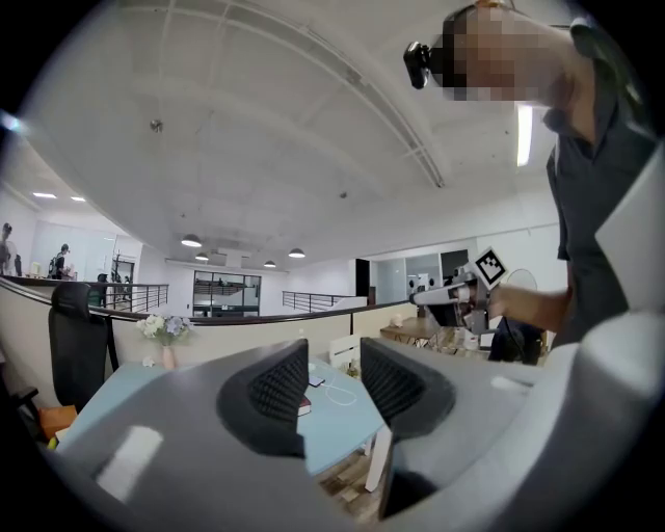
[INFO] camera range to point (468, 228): 2.50 m
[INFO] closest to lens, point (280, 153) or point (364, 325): Point (364, 325)
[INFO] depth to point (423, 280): 4.85 m
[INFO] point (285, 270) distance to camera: 7.22 m
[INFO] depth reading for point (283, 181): 3.27 m
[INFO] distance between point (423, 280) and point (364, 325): 4.22 m
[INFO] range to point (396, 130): 1.73 m
